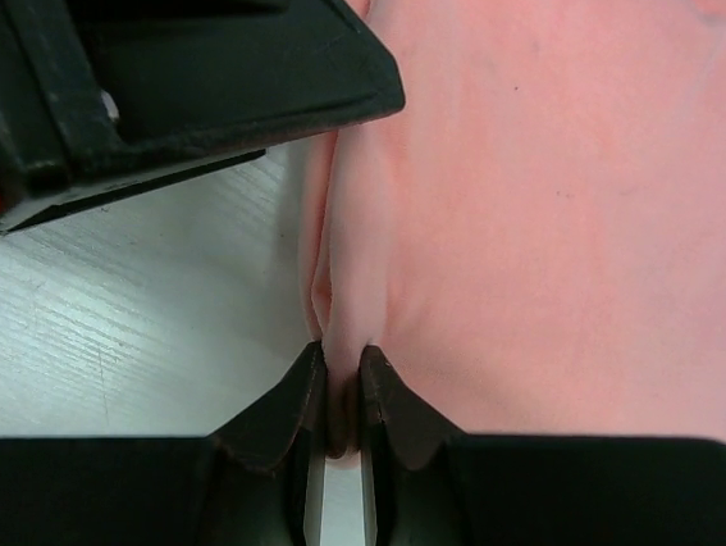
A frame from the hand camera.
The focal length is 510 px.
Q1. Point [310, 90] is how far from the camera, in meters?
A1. 0.092 m.

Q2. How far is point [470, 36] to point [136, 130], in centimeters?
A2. 15.5 cm.

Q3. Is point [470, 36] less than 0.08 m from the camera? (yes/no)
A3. No.

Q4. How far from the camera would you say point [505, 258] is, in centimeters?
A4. 20.8 cm.

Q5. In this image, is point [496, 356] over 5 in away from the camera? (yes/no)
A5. Yes.

